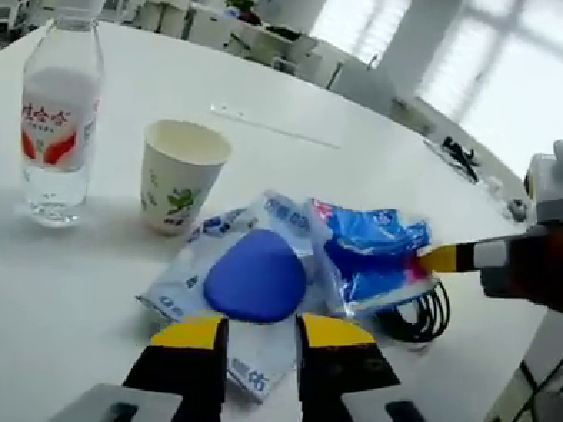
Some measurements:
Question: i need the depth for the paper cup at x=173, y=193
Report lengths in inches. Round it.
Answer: 9 inches

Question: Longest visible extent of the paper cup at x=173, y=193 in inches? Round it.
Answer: 4 inches

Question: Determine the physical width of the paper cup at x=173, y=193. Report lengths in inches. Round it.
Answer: 2 inches

